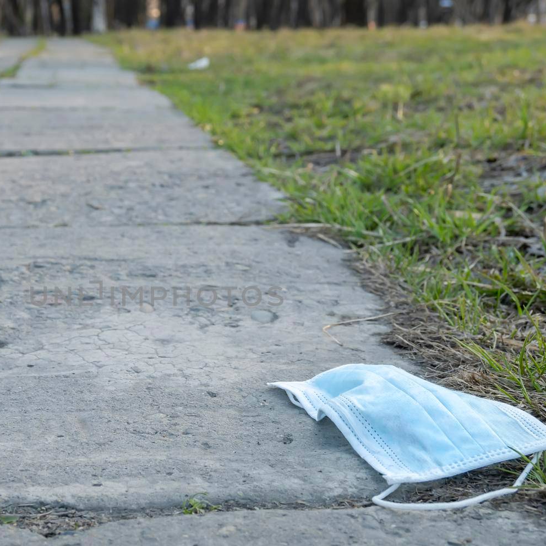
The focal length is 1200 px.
Roughly how far is the paving slab near <83, 373> from the medical face mask near <419, 428> in the actual scene?

Roughly 22.6 centimetres.

Pick the farther one: the mask ear loop near <453, 503> or the paving slab near <83, 373>.

The paving slab.

